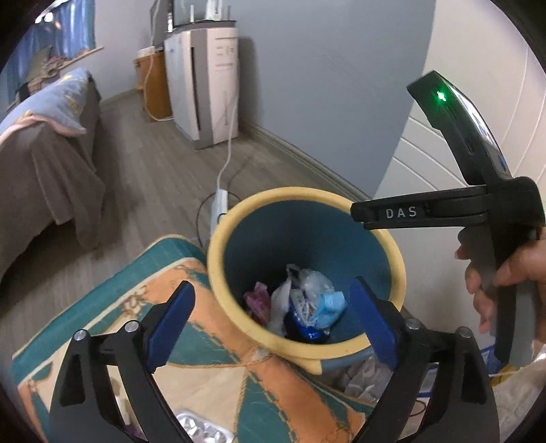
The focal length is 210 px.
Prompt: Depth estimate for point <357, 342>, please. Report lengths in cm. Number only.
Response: 17.5

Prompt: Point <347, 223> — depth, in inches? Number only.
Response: 13.2

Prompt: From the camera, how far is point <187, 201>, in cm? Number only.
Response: 67.2

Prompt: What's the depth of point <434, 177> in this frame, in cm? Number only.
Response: 28.1

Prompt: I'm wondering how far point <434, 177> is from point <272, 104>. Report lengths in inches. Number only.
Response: 27.5

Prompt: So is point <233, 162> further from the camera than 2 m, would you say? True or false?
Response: false

